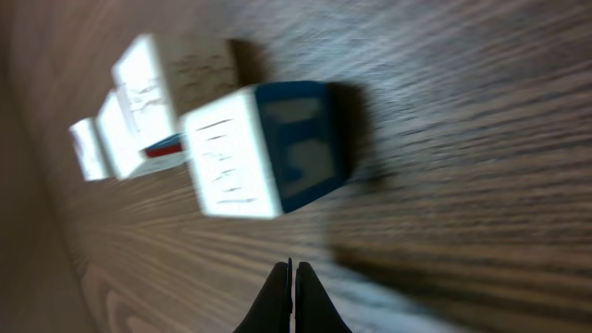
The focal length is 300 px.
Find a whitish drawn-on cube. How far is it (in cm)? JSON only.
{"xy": [265, 162], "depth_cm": 6.7}
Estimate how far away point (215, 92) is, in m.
0.10
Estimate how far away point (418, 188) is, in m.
0.08
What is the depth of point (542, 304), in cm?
6.4
